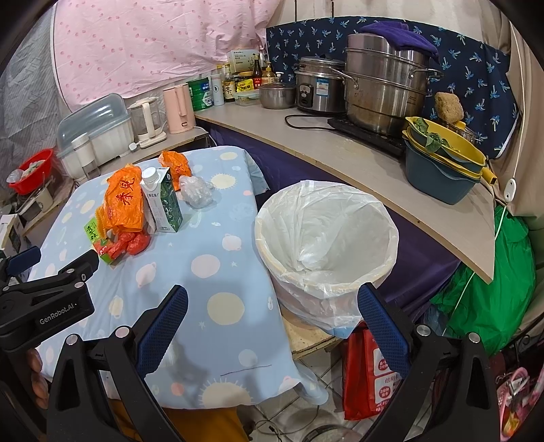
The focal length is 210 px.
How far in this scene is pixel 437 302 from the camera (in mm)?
437

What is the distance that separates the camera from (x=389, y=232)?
33.2cm

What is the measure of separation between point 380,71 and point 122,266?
76.0 cm

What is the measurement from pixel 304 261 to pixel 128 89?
3.798 ft

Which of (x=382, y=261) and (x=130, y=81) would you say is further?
(x=130, y=81)

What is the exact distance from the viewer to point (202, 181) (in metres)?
0.415

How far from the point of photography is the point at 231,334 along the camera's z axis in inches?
9.93

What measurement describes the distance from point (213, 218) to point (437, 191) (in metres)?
0.500

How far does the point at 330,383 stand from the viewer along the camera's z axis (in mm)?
724

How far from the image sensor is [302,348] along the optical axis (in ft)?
1.420

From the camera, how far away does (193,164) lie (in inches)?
21.78

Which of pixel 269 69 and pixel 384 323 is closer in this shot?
pixel 384 323

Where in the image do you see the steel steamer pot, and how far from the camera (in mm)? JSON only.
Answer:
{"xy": [384, 92], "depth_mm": 432}

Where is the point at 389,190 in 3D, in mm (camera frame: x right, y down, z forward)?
(253, -84, 406)

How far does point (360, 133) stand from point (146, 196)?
1.938 ft

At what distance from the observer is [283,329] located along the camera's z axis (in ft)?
0.867

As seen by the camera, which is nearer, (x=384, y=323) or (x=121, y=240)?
(x=384, y=323)

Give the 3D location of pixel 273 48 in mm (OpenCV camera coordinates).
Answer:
(-2, -1176, 999)
